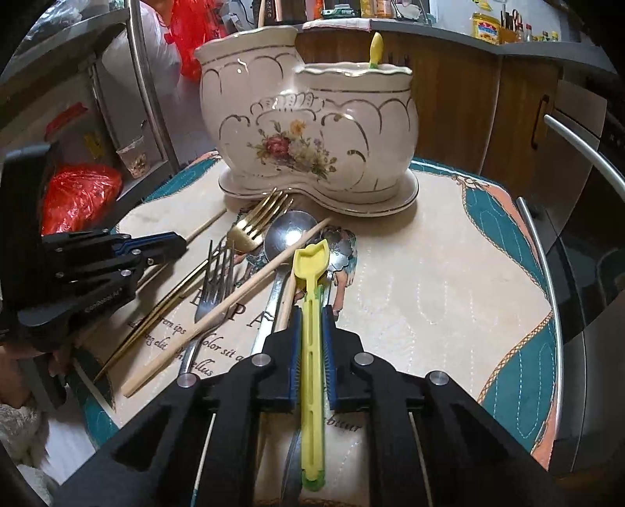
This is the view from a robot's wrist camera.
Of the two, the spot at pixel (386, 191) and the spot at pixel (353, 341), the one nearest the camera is the spot at pixel (353, 341).
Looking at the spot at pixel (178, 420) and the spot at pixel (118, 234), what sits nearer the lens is the spot at pixel (178, 420).
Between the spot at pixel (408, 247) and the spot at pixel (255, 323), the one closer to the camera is the spot at pixel (255, 323).
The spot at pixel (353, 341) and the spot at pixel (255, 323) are 7 centimetres apart.
